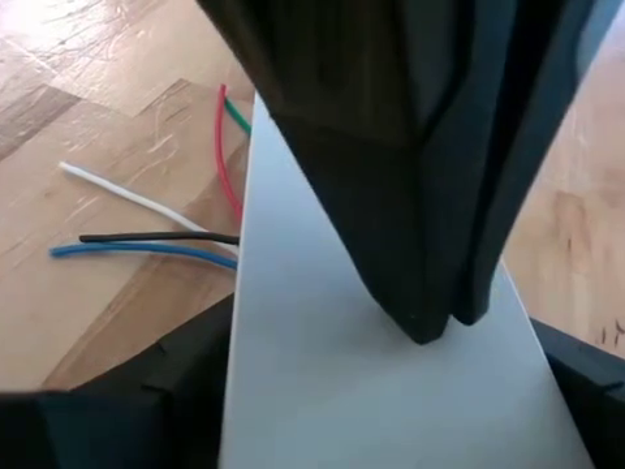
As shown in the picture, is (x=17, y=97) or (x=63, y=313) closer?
(x=63, y=313)

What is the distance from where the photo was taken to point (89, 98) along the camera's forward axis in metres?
0.165

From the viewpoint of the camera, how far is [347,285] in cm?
8.2

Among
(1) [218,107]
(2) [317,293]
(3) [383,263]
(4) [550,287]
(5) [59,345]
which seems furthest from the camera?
(1) [218,107]

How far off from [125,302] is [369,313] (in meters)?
0.075

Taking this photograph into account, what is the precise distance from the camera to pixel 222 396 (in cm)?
8.0

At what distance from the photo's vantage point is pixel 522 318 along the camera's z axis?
0.077 metres

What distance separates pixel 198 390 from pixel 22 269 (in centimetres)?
8.6

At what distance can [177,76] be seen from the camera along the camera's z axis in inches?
7.02

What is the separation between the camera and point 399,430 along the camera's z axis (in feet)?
0.212

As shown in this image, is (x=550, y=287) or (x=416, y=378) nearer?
(x=416, y=378)

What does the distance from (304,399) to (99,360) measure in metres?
0.069

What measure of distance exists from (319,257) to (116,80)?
0.136m

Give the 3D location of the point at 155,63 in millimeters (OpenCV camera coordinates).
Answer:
(-67, -73, 182)

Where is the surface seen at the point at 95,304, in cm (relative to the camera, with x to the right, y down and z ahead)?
(-6.1, 2.0, 11.8)

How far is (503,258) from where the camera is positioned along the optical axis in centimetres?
14.2

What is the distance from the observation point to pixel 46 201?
135 millimetres

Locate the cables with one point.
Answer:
(156,236)
